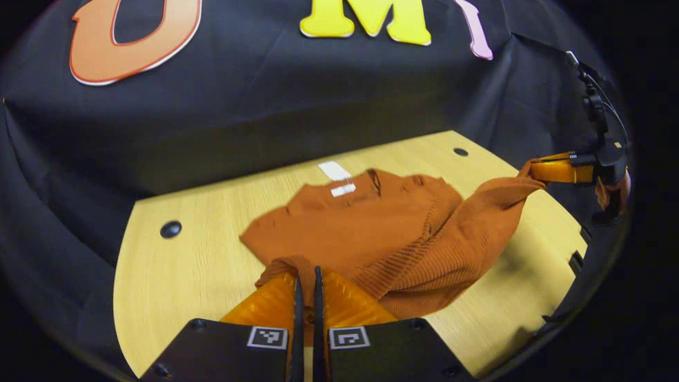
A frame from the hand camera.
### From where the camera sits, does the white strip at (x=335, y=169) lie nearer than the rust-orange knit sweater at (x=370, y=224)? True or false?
False

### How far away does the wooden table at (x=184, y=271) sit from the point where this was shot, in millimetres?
287 millimetres

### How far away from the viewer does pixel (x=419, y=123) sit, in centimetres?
62.3 centimetres

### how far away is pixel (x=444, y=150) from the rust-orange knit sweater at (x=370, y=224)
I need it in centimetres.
44.5 centimetres

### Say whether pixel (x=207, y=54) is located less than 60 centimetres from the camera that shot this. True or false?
True

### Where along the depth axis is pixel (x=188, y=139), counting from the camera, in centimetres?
34.0 centimetres

